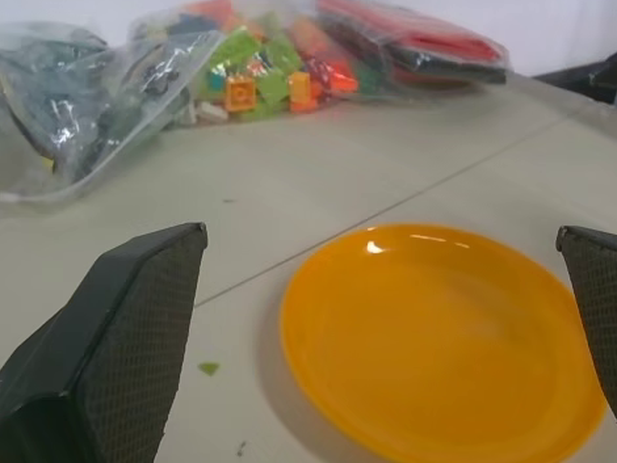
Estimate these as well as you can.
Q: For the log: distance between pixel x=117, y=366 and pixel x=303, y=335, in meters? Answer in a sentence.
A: The segment joining pixel x=117, y=366 and pixel x=303, y=335 has a length of 0.256 m.
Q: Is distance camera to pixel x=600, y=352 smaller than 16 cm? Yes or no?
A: yes
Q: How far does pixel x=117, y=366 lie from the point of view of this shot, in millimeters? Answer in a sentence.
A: Along the camera's viewing axis, pixel x=117, y=366 is 68 mm out.
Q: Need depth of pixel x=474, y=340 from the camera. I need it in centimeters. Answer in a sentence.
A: Pixel x=474, y=340 is at a depth of 32.9 cm.
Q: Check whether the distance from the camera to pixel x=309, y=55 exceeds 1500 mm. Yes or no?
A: no
